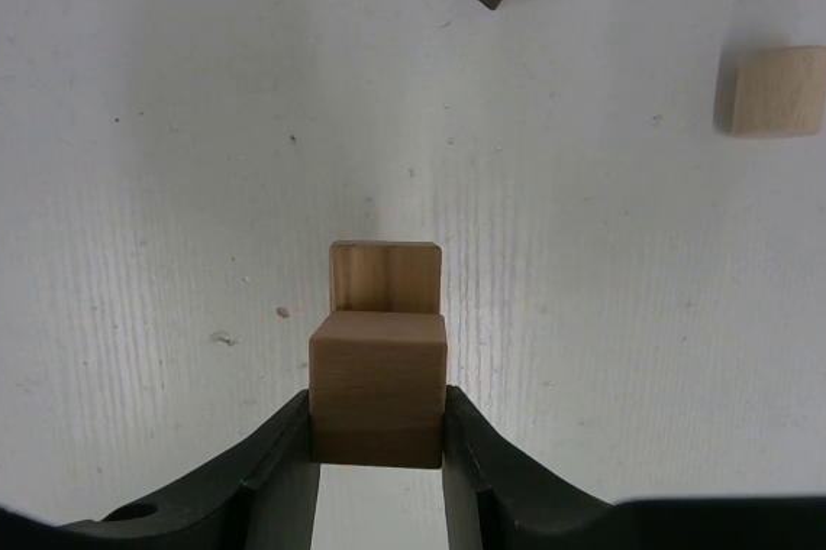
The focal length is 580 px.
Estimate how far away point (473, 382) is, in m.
0.255
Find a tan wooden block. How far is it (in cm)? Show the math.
Location: (783, 83)
Edge pixels: (781, 49), (781, 136)
Size in pixels = 136 - 49 = 87 px
Real size ~ 3.0 cm
Distance = focal length * real size / size in pixels = 580 * 3.0 / 87 = 20.0 cm
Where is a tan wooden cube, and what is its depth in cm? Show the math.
Location: (377, 387)
Edge pixels: (310, 389), (445, 389)
Size in pixels = 445 - 310 = 135 px
Real size ~ 3.0 cm
Distance = focal length * real size / size in pixels = 580 * 3.0 / 135 = 12.9 cm
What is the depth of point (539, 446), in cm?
26.4
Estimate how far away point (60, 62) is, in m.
0.214
